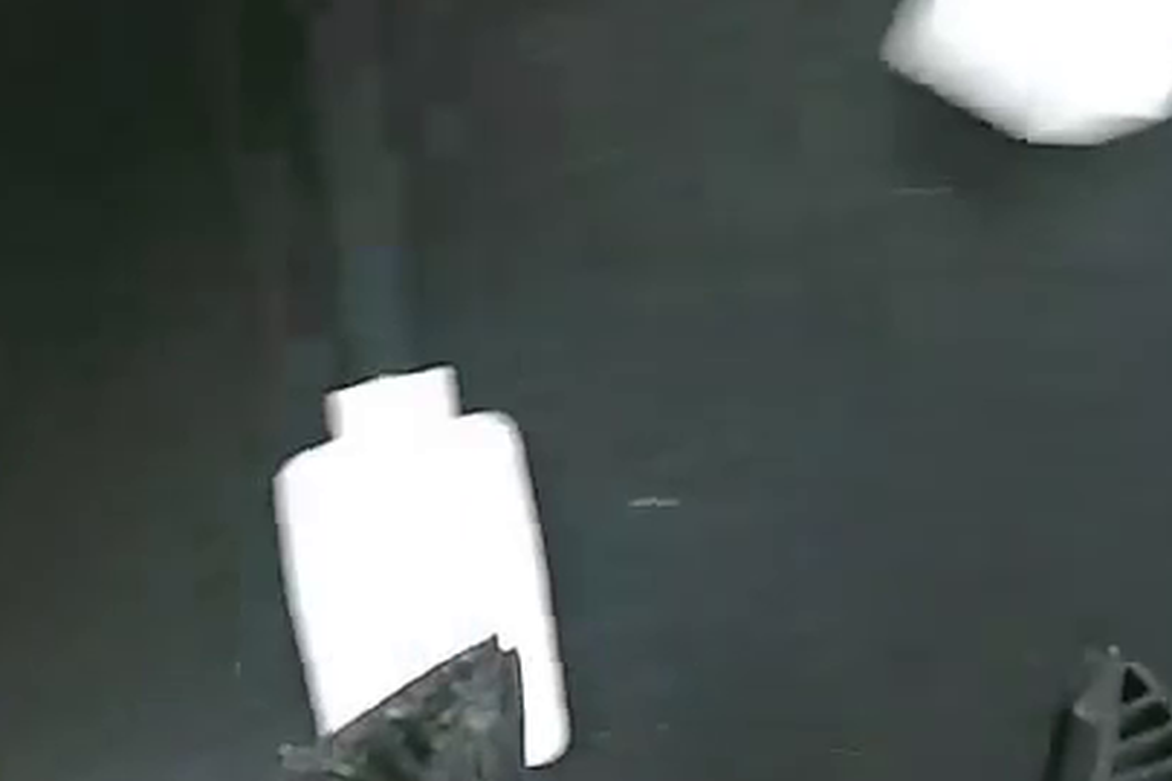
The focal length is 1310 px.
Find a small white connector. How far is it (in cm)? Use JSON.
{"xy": [415, 568], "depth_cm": 19.2}
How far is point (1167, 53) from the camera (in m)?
0.194
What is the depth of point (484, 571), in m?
0.195
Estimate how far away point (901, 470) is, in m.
0.211
